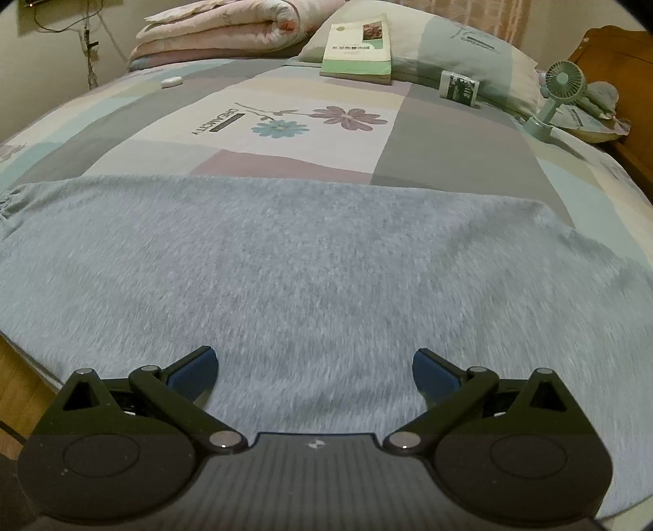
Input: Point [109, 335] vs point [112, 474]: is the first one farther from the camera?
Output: Yes
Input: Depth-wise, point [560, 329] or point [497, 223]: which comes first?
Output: point [560, 329]
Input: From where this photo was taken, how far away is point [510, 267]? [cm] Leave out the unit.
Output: 19.3
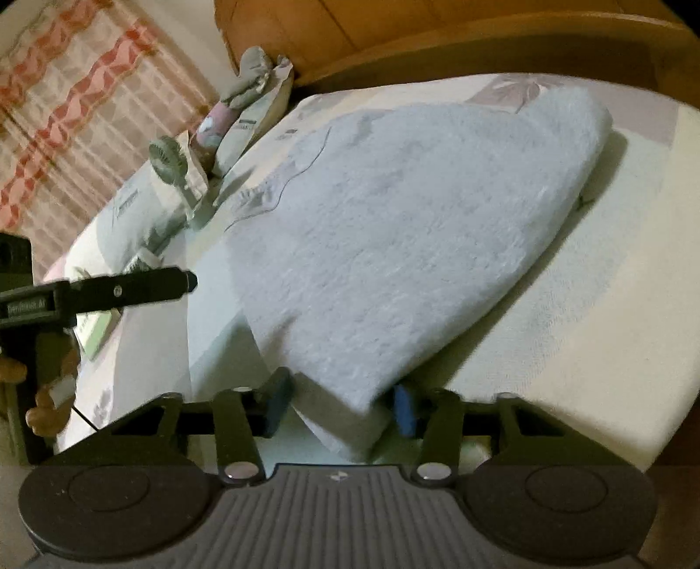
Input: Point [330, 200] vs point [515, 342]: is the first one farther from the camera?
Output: Yes
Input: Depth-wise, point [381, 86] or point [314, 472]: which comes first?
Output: point [314, 472]
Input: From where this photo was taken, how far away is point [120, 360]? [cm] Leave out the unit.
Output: 50.8
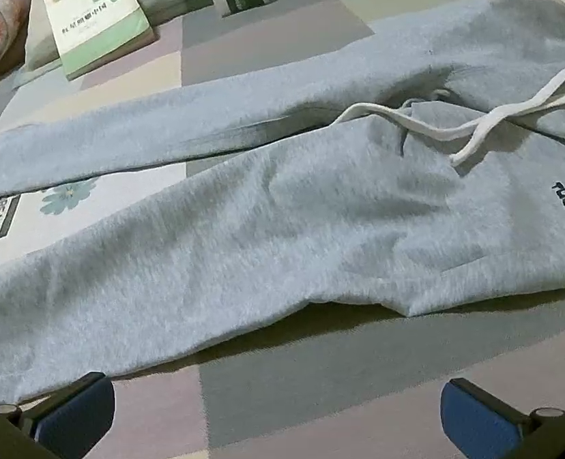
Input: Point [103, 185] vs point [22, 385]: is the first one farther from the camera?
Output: Yes
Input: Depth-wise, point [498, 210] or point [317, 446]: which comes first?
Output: point [317, 446]
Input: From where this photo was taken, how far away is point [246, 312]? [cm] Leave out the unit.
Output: 31.3
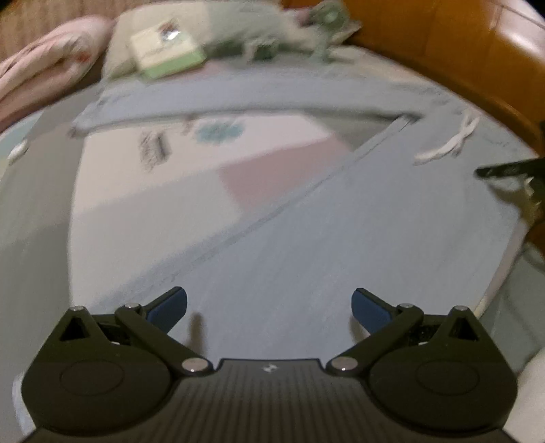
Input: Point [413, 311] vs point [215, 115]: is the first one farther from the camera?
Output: No
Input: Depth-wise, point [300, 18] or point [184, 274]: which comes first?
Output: point [184, 274]
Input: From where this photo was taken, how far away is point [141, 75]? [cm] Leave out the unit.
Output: 57.0
